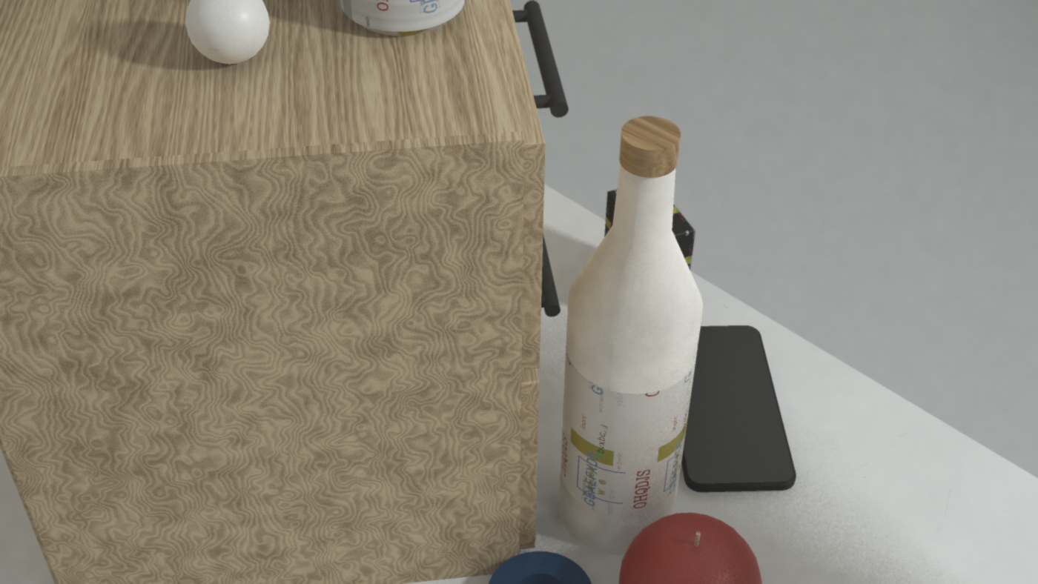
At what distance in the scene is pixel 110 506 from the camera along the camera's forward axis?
716mm

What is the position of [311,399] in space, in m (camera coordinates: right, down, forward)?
(-0.111, 0.057, 0.680)

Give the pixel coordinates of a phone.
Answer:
(735, 417)

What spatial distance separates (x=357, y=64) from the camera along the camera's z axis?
63.2 cm

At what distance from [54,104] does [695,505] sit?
476mm

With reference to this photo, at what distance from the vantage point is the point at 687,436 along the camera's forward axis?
2.894 feet

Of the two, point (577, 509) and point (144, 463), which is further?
point (577, 509)

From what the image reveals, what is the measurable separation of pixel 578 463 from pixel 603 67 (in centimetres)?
178.3

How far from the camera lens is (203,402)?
2.202 feet

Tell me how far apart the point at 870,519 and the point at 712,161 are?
1462mm

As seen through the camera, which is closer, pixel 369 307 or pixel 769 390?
pixel 369 307

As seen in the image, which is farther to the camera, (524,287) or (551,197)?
(551,197)

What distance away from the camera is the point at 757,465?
86.3 centimetres

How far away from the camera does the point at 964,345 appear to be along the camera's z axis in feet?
6.25

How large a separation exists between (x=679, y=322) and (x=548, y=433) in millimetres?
225

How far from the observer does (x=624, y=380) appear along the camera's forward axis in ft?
2.33

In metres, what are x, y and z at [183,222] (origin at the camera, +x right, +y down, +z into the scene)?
(-0.155, -0.032, 0.591)

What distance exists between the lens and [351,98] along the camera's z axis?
0.61 metres
